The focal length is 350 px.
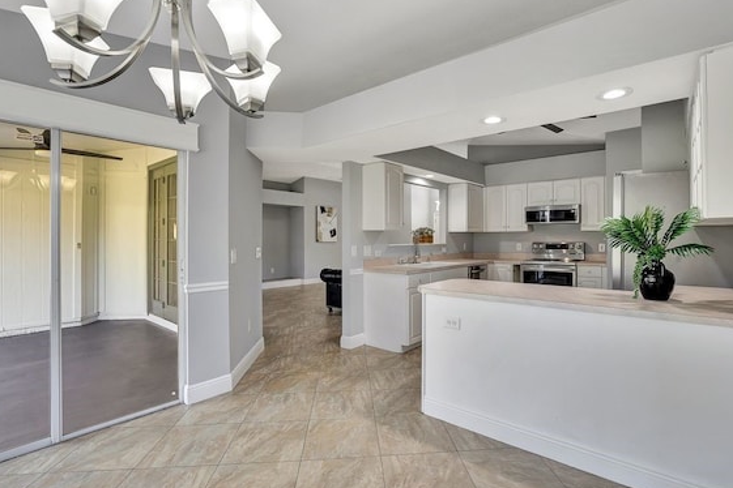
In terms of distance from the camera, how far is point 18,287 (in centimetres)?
242

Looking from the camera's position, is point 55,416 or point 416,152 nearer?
point 55,416

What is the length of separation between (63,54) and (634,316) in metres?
2.85

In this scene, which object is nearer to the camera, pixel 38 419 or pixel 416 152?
pixel 38 419

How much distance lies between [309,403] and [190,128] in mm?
2321

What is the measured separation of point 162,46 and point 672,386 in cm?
382

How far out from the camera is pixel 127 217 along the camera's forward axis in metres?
3.00

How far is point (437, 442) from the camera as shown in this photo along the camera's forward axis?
2229mm

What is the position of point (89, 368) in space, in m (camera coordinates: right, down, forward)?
(-2.03, 0.92, 2.73)

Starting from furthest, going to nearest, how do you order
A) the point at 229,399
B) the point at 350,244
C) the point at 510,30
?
the point at 350,244, the point at 229,399, the point at 510,30

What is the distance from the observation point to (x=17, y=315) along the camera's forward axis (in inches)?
95.2

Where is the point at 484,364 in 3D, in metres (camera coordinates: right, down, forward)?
(0.78, 0.80, 2.31)

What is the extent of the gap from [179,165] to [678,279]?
4.09 meters

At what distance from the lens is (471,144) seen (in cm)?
538

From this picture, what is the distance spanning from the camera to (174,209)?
296cm

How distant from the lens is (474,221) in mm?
5740

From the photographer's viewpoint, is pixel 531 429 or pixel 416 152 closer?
pixel 531 429

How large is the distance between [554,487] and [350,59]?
9.58 ft

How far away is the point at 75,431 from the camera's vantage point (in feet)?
8.02

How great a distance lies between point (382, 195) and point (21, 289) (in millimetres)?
3149

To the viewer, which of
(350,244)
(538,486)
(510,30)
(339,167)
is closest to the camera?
(538,486)

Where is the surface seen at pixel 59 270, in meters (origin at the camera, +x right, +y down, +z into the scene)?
(-1.96, 0.17, 2.38)

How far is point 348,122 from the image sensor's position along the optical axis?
3111 mm
